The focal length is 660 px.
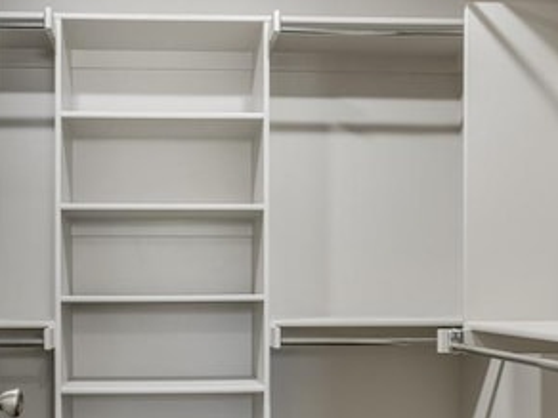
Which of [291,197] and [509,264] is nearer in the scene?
[509,264]

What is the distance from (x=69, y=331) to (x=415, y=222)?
4.15ft

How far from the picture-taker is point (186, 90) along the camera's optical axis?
7.69ft

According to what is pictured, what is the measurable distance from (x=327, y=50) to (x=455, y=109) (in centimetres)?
50

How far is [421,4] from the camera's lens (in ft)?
8.30

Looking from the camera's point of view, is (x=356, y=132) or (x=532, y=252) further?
(x=356, y=132)

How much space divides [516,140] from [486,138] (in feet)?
0.28

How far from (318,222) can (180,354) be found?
668mm

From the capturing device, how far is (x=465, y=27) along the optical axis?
6.72 feet

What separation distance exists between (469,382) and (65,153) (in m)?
1.58

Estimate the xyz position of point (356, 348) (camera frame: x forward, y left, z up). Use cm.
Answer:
(239, -26, -50)

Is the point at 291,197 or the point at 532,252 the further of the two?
the point at 291,197

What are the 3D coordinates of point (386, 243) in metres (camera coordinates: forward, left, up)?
(2.46, -0.37, -0.13)

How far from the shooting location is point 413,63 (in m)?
2.51

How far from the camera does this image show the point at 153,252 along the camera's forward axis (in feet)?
7.44

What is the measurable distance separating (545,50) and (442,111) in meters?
0.50

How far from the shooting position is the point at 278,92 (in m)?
2.42

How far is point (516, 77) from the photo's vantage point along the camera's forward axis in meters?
2.03

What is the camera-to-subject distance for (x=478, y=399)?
2.33 metres

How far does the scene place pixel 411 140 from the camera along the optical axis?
2.50 m

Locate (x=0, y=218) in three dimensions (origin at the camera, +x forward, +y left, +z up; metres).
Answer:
(2.16, 0.95, -0.03)
